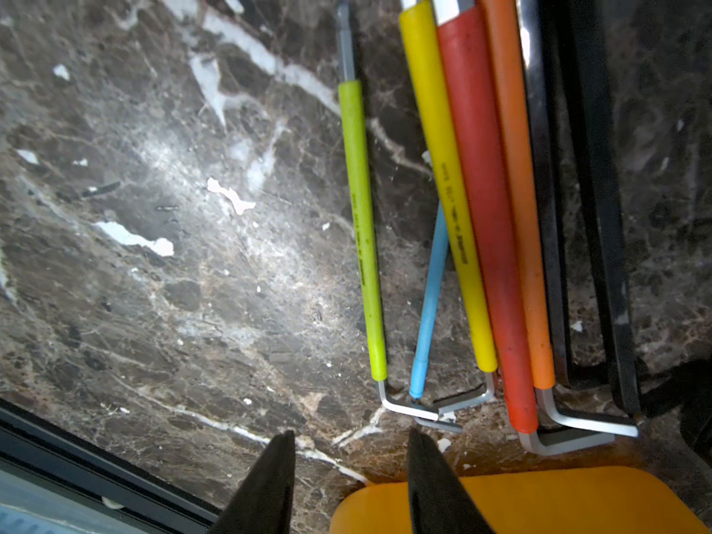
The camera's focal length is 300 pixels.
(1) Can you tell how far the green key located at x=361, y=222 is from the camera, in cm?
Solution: 11.4 centimeters.
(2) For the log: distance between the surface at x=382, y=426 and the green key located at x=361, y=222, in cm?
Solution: 11.9 centimeters.
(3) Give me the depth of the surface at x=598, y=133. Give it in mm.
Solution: 102 millimeters.
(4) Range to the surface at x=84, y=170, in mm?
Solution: 106 millimeters.
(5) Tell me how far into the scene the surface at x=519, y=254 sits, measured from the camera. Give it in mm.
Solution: 116 millimeters.
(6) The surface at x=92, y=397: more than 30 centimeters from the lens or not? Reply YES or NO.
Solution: NO.
